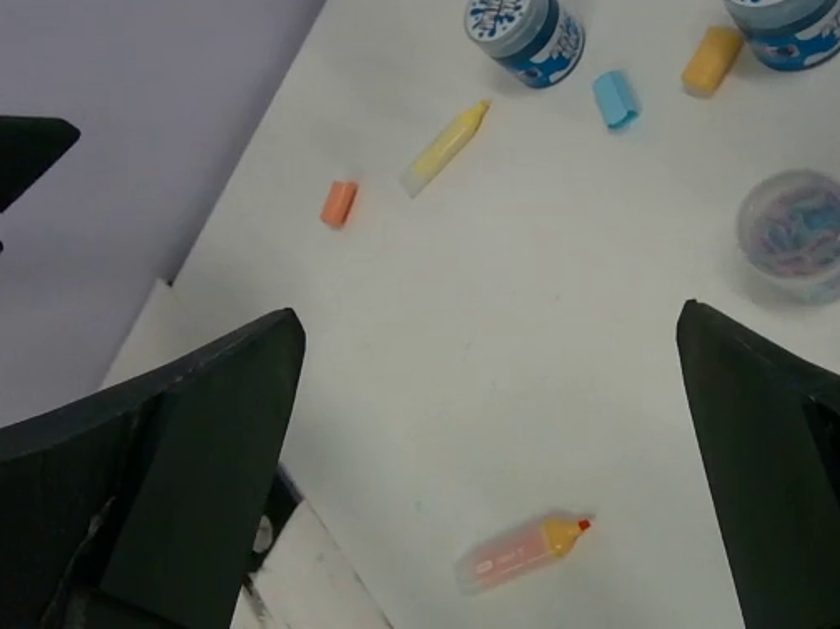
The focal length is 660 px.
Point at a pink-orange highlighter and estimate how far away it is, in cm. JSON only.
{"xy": [539, 541], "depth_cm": 39.3}
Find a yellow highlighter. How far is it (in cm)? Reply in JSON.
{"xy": [463, 128], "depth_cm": 54.0}
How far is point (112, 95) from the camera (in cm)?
67.0
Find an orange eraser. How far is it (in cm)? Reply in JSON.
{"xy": [340, 200], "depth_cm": 60.7}
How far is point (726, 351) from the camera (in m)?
0.118
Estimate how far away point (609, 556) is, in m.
0.377
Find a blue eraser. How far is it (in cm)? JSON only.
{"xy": [614, 95], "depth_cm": 45.5}
